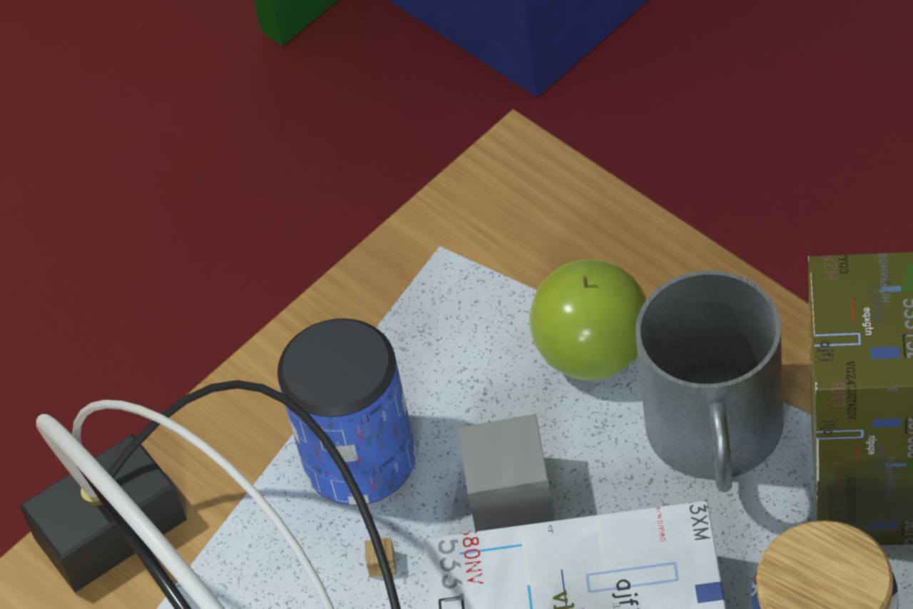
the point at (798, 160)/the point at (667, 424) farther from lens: the point at (798, 160)
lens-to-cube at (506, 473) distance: 1.72 meters
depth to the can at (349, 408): 1.69 meters
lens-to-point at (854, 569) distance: 1.56 meters
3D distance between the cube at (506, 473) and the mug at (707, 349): 0.17 meters
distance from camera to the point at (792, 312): 1.83 meters
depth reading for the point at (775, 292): 1.84 meters
